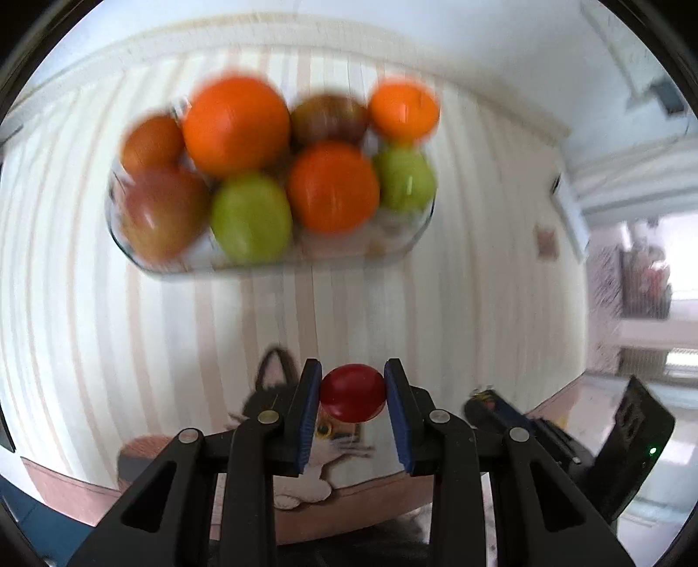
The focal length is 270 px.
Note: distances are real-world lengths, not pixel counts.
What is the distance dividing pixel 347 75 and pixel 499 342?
0.36 metres

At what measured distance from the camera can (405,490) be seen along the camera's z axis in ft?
0.79

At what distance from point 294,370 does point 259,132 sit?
0.578ft

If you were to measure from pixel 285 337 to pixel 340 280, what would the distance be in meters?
0.07

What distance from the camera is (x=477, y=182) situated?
28.1 cm

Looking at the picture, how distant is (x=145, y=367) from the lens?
0.17 meters

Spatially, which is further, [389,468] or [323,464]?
[389,468]

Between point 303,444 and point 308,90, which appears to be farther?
point 308,90

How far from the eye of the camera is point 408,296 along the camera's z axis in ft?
0.80

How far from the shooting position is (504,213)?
296mm

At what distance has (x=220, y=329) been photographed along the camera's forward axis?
7.50 inches

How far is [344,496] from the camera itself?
218mm

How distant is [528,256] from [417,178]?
23.8 centimetres

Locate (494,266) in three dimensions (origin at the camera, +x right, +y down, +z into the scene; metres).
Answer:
(0.171, -0.035, 0.284)

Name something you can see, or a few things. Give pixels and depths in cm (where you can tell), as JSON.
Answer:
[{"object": "glass fruit dish", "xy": [393, 251]}, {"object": "smooth red cherry tomato", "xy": [352, 393], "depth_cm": 11.3}]

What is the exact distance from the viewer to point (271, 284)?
20.4 centimetres

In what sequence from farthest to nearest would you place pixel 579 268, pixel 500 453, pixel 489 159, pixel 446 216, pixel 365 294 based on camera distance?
pixel 579 268 > pixel 489 159 > pixel 446 216 > pixel 365 294 > pixel 500 453

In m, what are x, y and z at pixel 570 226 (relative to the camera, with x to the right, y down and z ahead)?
(0.409, -0.129, 0.358)
